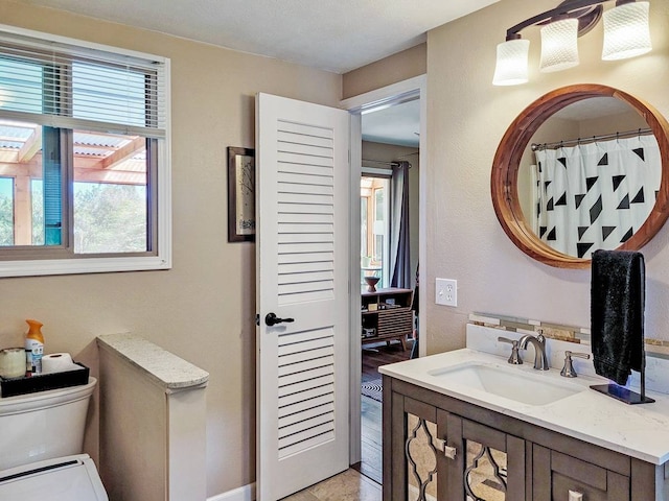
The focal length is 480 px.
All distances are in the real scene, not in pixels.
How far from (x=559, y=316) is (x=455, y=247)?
550 mm

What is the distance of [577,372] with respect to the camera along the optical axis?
5.60 ft

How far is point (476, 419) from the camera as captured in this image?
1.48 m

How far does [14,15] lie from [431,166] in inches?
73.4

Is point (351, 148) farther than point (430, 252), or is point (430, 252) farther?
point (351, 148)

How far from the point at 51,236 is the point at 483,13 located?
2066 millimetres

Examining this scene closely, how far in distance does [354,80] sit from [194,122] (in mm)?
996

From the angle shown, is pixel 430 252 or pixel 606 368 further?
pixel 430 252

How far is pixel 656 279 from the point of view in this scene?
61.4 inches

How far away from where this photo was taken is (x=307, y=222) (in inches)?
104

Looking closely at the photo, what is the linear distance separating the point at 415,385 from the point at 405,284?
179 inches

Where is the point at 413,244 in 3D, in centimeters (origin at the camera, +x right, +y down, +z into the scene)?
(104, -8, 632)

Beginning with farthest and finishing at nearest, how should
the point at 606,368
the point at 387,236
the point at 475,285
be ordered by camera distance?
1. the point at 387,236
2. the point at 475,285
3. the point at 606,368

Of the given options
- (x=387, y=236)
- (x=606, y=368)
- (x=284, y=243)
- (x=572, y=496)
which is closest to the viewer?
(x=572, y=496)

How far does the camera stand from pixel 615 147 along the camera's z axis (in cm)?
168

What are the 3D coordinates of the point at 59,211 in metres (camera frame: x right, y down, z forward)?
(-1.19, -0.17, 2.08)

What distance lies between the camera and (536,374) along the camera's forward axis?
1.73 metres

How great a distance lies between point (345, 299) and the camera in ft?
9.25

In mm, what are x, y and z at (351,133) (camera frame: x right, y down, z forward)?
(103, -700, 2861)

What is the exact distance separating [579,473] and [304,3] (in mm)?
1890

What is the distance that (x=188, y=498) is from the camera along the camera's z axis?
5.06 feet

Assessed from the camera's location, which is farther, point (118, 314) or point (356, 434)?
point (356, 434)

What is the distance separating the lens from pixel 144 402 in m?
1.67
